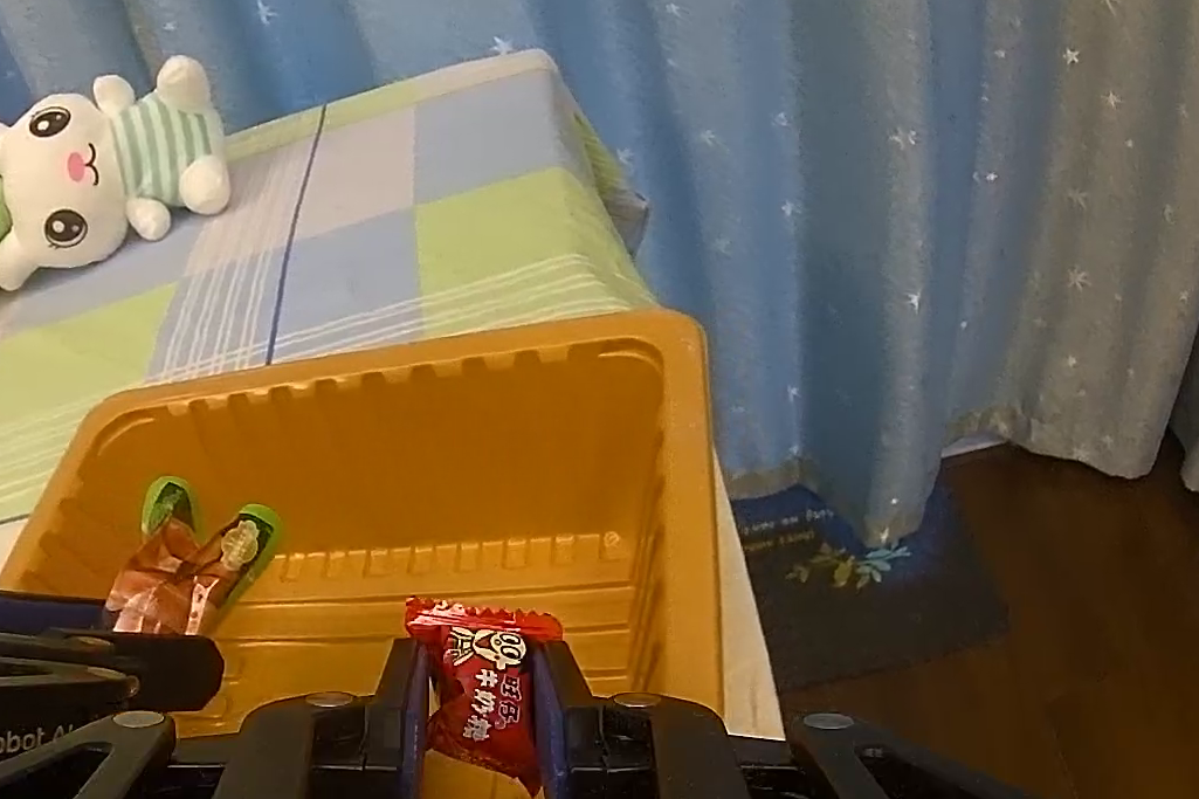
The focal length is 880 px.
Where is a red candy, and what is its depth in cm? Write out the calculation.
Location: (477, 648)
Edges: (464, 759), (486, 610)
Size in pixels = √((486 - 464)² + (759 - 610)²) = 151 px
True size ≈ 2.4 cm
Distance from the camera = focal length × true size / size in pixels = 880 × 2.4 / 151 = 14.0 cm
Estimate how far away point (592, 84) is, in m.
0.76
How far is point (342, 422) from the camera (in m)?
0.28
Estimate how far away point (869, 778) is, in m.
0.07
